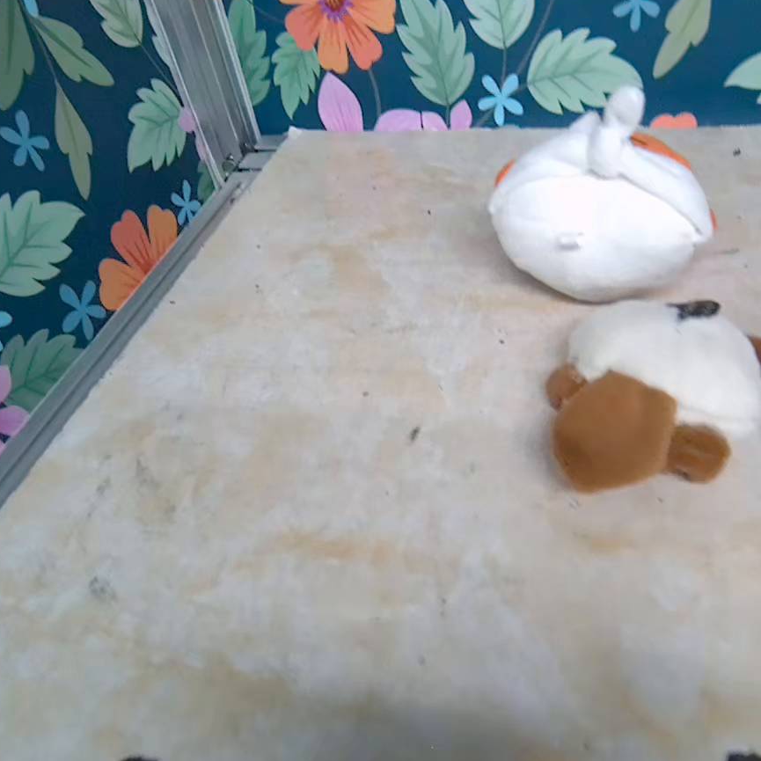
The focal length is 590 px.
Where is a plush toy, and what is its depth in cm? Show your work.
Pixel: (664, 384)
Edges: (663, 305), (677, 474)
Size in the image = sqrt((677 - 663)^2 + (474 - 305)^2) = 170 px
Real size: about 6.3 cm
Distance = focal length * real size / size in the image = 590 * 6.3 / 170 = 21.9 cm
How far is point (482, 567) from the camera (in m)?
0.208
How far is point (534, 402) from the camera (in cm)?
25.4
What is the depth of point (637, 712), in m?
0.174
